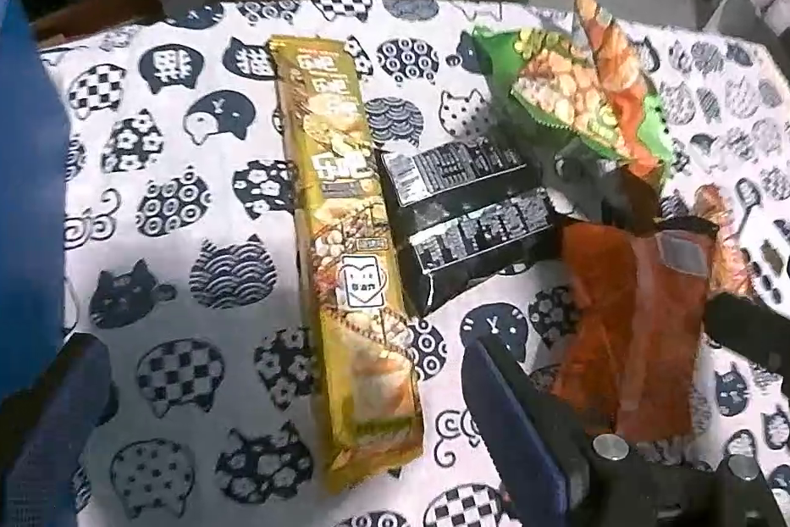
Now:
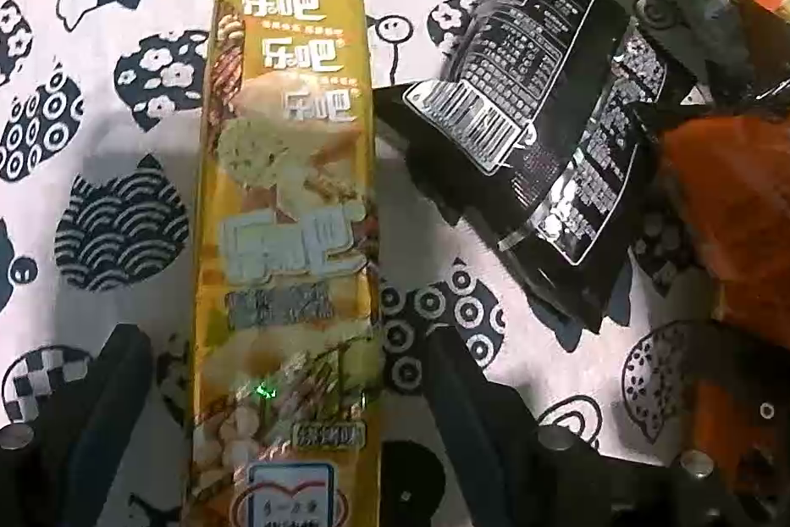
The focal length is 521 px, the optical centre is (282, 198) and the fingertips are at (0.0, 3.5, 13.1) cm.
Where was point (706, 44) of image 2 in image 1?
[601, 191]
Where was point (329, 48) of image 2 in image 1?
[361, 158]
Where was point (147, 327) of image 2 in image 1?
[248, 332]
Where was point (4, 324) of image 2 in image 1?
[144, 325]
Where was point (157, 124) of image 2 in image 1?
[259, 216]
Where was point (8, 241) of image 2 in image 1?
[149, 273]
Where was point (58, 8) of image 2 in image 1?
[185, 125]
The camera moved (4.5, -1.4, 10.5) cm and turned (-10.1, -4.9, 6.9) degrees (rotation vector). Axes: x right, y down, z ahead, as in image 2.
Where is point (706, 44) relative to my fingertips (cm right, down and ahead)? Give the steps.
Match in image 1: (601, 191)
Lens distortion: too large to triangulate
Estimated depth: about 15.5 cm
Right of the camera: about 17.6 cm
Down from the camera: about -6.4 cm
From the fingertips = (right, down, depth) - fingertips = (17.6, -6.4, 15.5) - (0.0, 3.5, 13.1) = (17.6, -9.9, 2.4) cm
Between the fingers? no
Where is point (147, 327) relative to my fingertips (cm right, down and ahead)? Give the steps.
Match in image 1: (248, 332)
Lens distortion: small
Corrected for the turn = (248, 332) rotated by (10.1, 4.9, -6.9) degrees = (303, 238)
Disparity in x = 303 - 147 = 156 px
Pixels from centre = 303 - 282 = 21 px
Depth = (focal length * move right - pixels from centre * move ahead) / disparity = (521 * 4.5 - 21 * 10.5) / 156 = (2344.5 - 220.5) / 156 = 2124 / 156 = 13.6 cm
Right of the camera: about -3.7 cm
Down from the camera: about 3.5 cm
From the fingertips = (right, down, depth) - fingertips = (-3.7, 3.5, 13.6) - (0.0, 3.5, 13.1) = (-3.7, 0.0, 0.5) cm
Between the fingers? maybe
